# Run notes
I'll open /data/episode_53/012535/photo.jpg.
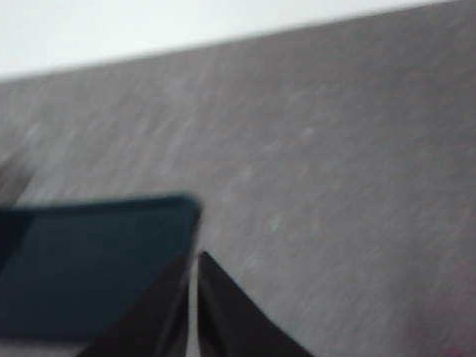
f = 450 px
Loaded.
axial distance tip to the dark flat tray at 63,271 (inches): 10.2
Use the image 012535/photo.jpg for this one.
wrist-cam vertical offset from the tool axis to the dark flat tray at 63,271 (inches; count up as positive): -7.2
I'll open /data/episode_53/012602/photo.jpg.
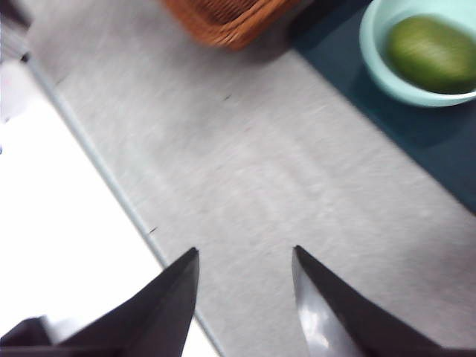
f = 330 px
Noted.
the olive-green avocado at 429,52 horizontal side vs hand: right
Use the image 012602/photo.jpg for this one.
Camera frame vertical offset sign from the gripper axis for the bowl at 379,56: up
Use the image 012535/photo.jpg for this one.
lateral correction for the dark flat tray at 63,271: left
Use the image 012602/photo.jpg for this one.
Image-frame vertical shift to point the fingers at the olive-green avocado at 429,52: up
